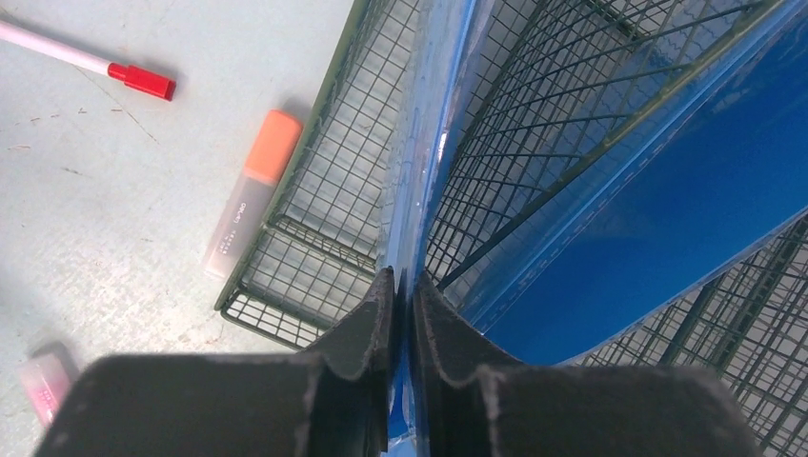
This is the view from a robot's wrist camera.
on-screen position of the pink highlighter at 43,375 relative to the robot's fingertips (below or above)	below
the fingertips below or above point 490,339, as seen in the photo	above
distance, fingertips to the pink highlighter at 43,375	10.6 inches
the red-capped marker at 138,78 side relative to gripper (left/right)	left
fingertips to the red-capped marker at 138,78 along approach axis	5.7 inches
